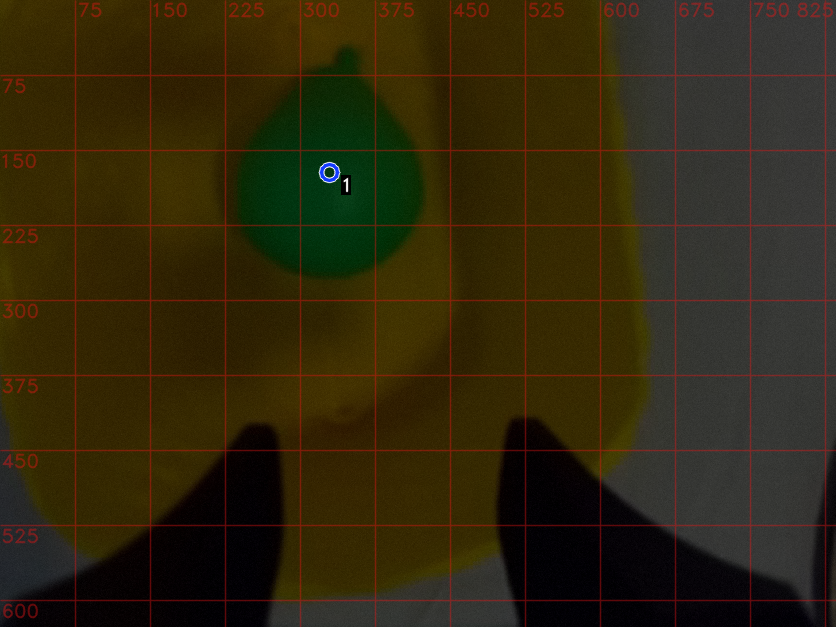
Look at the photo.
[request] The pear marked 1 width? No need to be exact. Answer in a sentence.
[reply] The pear marked 1 is roughly 6 centimetres across.
